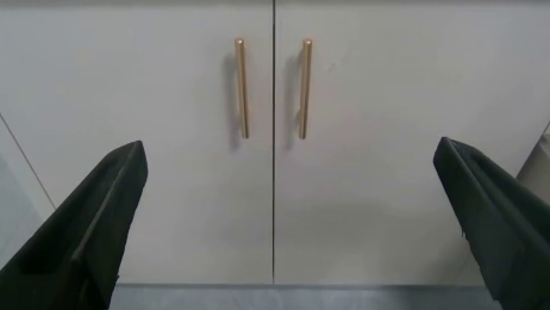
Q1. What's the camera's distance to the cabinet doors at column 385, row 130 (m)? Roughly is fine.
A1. 0.56m, roughly.

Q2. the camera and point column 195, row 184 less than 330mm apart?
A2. no

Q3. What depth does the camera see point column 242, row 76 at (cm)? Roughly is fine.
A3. 46cm, roughly.

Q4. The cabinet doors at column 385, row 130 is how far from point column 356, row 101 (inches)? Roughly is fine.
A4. I get 3in.

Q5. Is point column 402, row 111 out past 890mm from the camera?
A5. no

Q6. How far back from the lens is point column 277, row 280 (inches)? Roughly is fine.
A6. Estimated at 33in.

